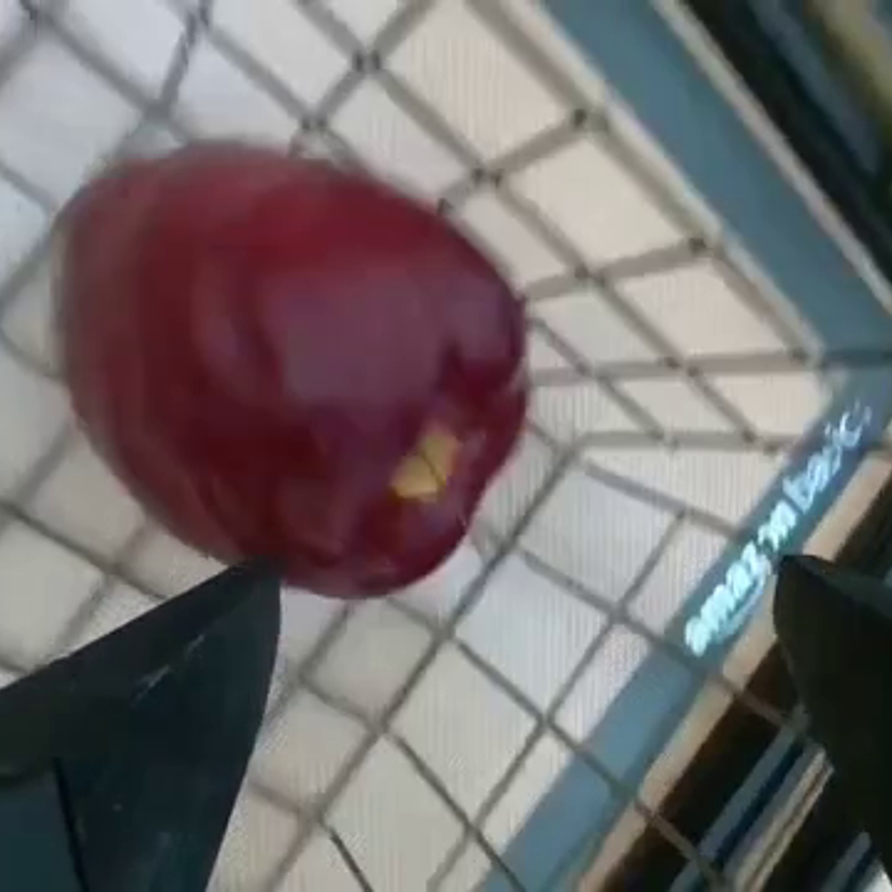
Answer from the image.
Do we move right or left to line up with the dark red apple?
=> My answer: left.
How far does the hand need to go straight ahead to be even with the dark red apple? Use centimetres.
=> 0.9 cm more.
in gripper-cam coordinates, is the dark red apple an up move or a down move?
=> Up, toward the dark red apple.
